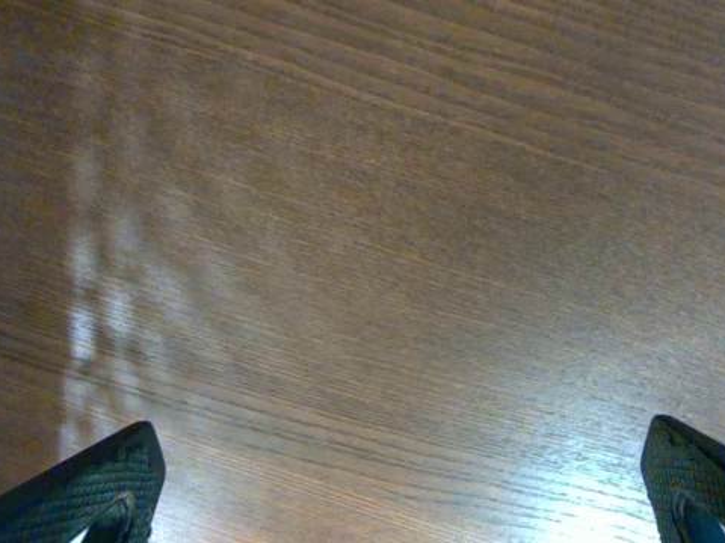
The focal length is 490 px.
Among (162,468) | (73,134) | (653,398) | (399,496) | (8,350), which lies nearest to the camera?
(162,468)

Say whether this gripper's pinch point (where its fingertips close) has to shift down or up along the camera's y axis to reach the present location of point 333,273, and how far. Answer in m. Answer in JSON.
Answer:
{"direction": "up", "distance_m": 0.033}

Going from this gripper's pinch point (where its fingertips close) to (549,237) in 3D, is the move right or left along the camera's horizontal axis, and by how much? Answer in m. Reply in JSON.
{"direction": "right", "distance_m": 0.065}

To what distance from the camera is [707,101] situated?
16.0 centimetres

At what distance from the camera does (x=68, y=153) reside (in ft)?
0.715

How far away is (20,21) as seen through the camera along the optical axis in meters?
0.205

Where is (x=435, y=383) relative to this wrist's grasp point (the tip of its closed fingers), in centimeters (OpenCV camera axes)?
(2.5, 1.6, 11.9)

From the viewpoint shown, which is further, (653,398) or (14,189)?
(14,189)

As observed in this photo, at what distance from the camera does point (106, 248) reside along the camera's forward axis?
228mm

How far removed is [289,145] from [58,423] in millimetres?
194

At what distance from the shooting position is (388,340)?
0.695ft

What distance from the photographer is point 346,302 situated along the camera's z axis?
0.211m

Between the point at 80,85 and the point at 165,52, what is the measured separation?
0.040 metres

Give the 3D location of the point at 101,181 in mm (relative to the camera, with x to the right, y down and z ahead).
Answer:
(-110, -38, 218)

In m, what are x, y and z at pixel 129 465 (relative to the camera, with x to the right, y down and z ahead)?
(-0.040, 0.033, 0.088)

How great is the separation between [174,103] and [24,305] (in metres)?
0.128

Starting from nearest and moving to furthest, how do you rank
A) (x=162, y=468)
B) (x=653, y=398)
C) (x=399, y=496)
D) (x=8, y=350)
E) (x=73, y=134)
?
(x=162, y=468)
(x=653, y=398)
(x=73, y=134)
(x=399, y=496)
(x=8, y=350)

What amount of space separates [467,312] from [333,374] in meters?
0.067

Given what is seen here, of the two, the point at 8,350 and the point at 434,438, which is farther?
the point at 8,350

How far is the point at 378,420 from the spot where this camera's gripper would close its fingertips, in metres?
0.135

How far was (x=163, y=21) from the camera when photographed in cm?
19.3

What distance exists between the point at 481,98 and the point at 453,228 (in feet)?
0.162

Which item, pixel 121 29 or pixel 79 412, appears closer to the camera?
pixel 121 29

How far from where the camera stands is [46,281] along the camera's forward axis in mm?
240

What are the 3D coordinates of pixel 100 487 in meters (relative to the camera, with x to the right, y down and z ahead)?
(-0.041, 0.034, 0.080)

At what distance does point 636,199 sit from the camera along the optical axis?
0.174 metres

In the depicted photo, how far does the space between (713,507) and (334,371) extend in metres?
0.166
